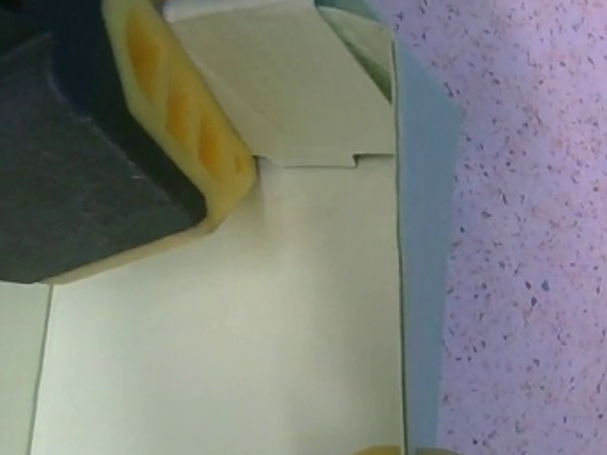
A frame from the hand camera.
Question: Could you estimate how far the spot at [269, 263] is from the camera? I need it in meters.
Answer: approximately 0.140 meters

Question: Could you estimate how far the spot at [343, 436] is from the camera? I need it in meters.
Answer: approximately 0.127 meters

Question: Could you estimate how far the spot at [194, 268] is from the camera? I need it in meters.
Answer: approximately 0.149 meters

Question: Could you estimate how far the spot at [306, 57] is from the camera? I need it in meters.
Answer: approximately 0.101 meters

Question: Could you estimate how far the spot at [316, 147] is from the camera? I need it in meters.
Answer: approximately 0.126 meters

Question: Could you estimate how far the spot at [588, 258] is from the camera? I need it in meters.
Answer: approximately 0.271 meters

